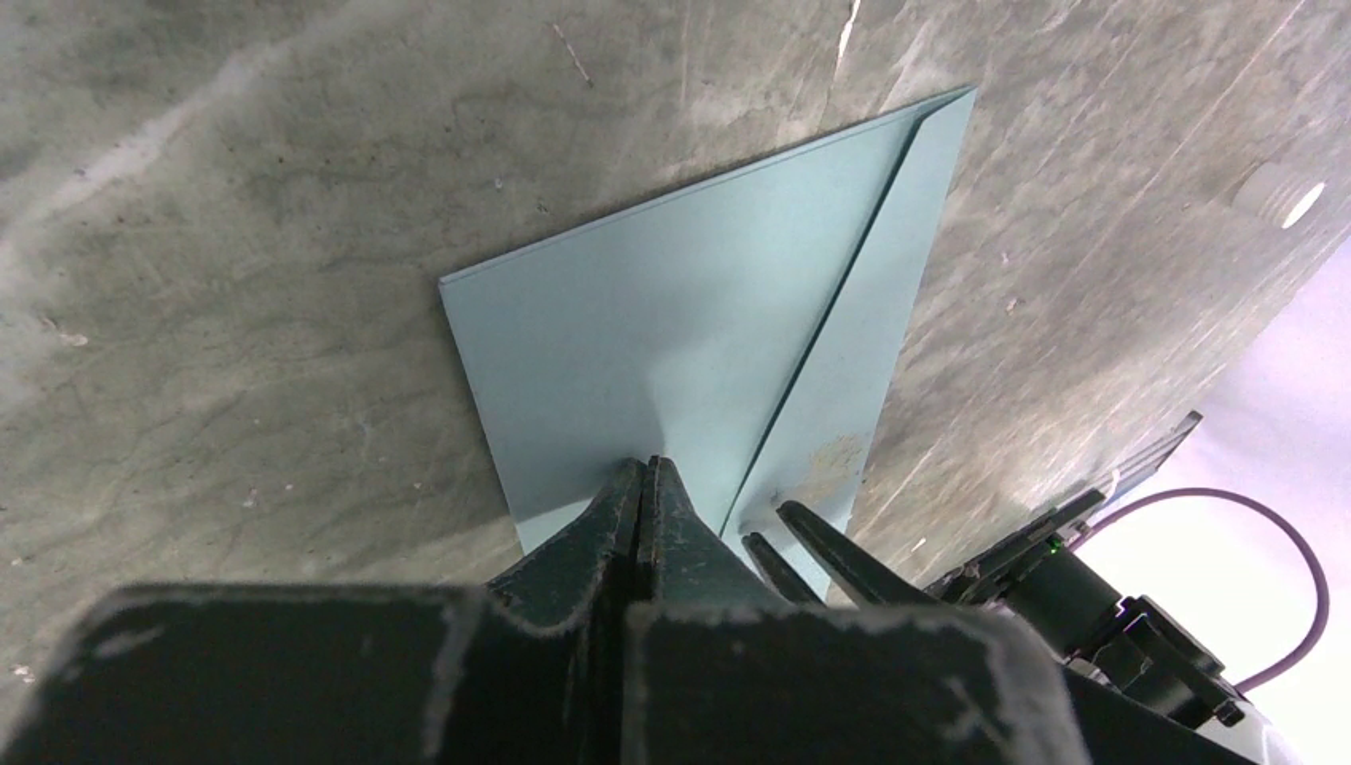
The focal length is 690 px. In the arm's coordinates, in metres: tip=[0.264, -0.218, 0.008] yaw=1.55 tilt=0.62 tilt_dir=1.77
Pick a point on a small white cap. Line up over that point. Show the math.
Small white cap: pixel (1278, 192)
Where the gripper would land: (638, 458)
Error right in the picture ≈ 0.286 m
Error up in the picture ≈ -0.012 m (as if seen from straight overhead; perspective puts the point's pixel above the landing spot)
Picture right, in the arm's axes = (cos(yaw), sin(yaw)) = (cos(1.55), sin(1.55)) = (0.021, 1.000)
Picture up, in the arm's axes = (-sin(yaw), cos(yaw)) = (-1.000, 0.021)
Move = error right × picture right + error up × picture up = 0.286 × (0.021, 1.000) + (-0.012) × (-1.000, 0.021) = (0.018, 0.286) m
New position = tip + move = (0.264, -0.218) + (0.018, 0.286) = (0.282, 0.068) m
Distance to move = √(0.018² + 0.286²) = 0.287 m
Lined up before moving (within 0.02 m)? 0.287 ≥ 0.02, so no
